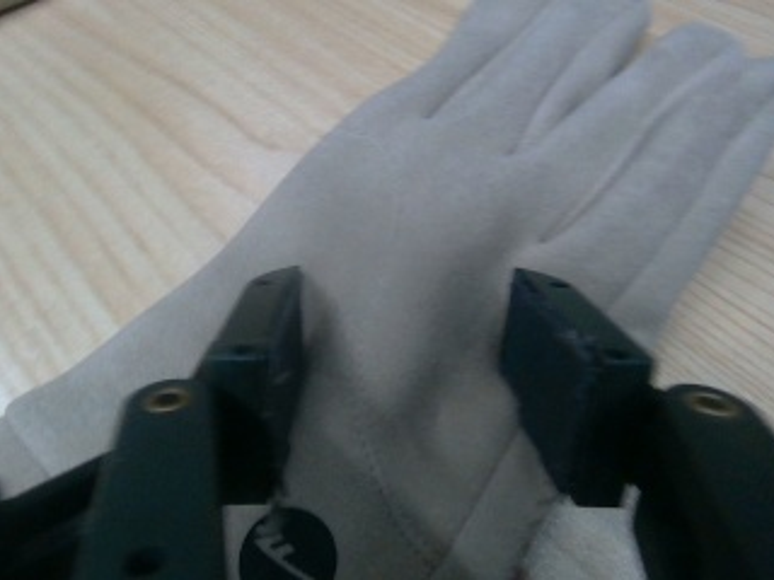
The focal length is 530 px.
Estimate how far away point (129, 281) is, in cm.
12.3
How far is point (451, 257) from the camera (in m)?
0.100
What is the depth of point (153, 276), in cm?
12.3
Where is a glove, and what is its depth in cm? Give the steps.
Position in the image: (540, 160)
Edge pixels: (292, 175), (535, 457)
Apparent span = √((535 − 292)² + (457 − 175)²) = 372 px
Physical span ≈ 7.6 cm
Depth = focal length × physical span ÷ apparent span = 530 × 7.6 ÷ 372 = 10.8 cm
